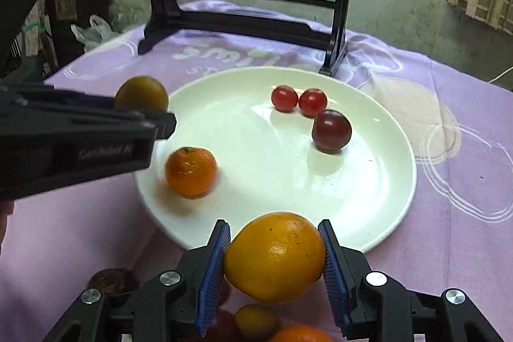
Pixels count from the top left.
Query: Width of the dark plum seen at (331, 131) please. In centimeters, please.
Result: 3.8 cm
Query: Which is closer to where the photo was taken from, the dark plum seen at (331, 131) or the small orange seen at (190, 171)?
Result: the small orange
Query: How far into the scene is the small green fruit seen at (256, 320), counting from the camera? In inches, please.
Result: 5.7 in
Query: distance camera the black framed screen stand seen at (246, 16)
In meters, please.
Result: 0.414 m
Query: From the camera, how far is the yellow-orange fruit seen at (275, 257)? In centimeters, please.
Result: 8.9 cm
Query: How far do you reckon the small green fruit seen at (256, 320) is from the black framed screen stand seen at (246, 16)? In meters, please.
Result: 0.432 m
